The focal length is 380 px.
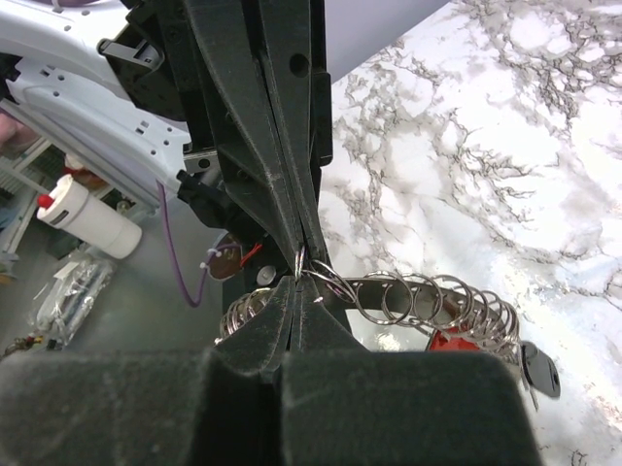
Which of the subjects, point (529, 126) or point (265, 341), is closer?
point (265, 341)

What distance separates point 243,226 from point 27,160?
2.304 meters

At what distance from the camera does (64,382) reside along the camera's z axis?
0.032 m

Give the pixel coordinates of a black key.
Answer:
[539, 369]

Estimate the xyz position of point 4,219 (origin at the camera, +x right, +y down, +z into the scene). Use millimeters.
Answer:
(-1857, -91, 2264)

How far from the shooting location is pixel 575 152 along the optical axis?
1.174 ft

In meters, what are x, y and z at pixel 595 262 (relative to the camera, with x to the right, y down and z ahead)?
(0.223, 0.022, 0.299)

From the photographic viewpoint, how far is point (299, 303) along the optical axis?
0.111m

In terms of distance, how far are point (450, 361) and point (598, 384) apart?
0.994 ft

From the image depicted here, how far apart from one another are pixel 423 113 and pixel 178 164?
320mm

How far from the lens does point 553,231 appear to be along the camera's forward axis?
13.00 inches

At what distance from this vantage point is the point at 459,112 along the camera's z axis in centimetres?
47.2

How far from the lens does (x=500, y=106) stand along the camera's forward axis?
44.0 centimetres

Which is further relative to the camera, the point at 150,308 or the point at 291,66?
the point at 150,308

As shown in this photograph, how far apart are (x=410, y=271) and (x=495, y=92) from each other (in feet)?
0.824

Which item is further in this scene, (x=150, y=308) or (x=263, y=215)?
(x=150, y=308)

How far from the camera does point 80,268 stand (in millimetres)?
701

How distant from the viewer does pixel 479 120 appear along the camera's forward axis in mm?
446

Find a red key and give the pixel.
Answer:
(452, 342)
